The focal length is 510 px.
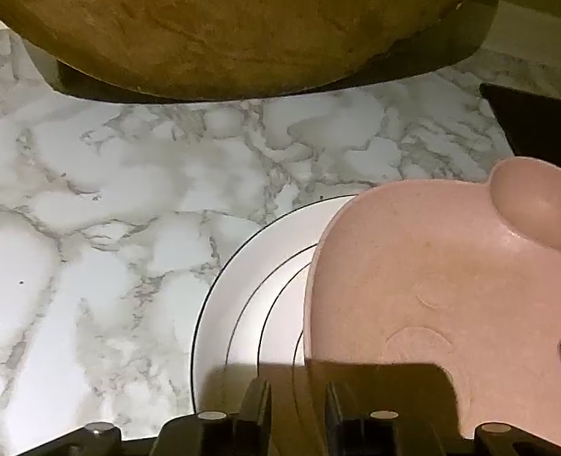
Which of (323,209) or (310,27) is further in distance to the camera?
(310,27)

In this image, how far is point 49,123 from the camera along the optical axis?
33.4 cm

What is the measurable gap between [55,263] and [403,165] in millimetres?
231

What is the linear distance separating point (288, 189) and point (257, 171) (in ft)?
0.078

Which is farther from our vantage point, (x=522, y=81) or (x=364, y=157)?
(x=522, y=81)

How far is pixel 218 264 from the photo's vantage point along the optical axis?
26.8 cm

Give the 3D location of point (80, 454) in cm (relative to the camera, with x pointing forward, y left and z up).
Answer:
(7.8, 3.5, -3.9)

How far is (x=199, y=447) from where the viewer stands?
0.272ft

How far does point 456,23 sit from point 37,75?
0.392 metres

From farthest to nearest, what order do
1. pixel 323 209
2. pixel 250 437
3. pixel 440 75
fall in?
1. pixel 440 75
2. pixel 323 209
3. pixel 250 437

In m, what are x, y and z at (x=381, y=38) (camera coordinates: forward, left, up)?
(0.365, -0.075, 0.144)

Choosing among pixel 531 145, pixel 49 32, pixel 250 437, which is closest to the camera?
pixel 250 437

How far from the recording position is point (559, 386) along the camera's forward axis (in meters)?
0.177

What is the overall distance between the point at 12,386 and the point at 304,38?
0.287 metres

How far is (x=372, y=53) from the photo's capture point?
1.228ft

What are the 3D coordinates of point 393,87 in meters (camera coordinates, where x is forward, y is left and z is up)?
(0.418, -0.095, 0.120)

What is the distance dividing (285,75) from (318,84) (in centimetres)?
3.2

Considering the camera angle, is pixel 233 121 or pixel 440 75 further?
pixel 440 75

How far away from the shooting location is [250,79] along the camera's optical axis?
36.3 cm

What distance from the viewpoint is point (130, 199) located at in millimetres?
293

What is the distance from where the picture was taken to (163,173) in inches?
12.25

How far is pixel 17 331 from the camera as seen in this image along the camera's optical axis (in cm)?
22.4

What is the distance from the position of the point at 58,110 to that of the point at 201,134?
112 mm
